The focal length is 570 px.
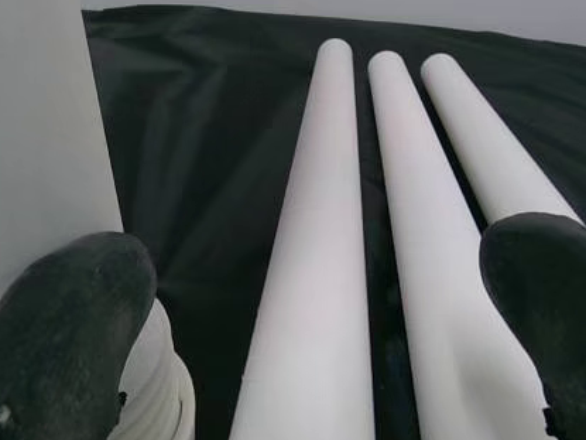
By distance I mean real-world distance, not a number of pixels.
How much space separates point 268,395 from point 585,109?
13.66 inches

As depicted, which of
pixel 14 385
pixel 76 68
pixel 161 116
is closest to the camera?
pixel 14 385

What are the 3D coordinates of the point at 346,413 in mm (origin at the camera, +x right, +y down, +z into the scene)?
(12, 43, 132)

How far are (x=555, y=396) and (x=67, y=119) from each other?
83mm

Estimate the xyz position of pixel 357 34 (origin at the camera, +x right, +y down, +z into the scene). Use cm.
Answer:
(5.4, -15.4, 47.0)

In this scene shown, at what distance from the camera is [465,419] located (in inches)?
5.16

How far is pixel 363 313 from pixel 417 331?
0.052ft

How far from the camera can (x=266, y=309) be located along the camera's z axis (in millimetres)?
167

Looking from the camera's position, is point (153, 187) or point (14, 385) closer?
point (14, 385)

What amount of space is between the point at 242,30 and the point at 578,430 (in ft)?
1.393

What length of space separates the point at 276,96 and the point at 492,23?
0.766 feet

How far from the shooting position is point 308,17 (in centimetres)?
49.6

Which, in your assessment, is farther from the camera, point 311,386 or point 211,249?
point 211,249

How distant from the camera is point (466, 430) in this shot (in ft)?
0.423

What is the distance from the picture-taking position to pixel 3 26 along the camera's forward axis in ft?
0.228

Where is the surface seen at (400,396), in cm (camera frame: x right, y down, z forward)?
(3.2, 5.4, 17.8)

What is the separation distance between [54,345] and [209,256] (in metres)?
0.177

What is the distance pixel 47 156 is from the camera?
81 mm

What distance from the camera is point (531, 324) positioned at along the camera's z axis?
3.58 inches

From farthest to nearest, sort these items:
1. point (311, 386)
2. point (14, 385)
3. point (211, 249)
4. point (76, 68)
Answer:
1. point (211, 249)
2. point (311, 386)
3. point (76, 68)
4. point (14, 385)

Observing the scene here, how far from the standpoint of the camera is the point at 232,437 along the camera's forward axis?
128 mm

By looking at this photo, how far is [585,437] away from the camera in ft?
0.257

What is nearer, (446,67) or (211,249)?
(211,249)
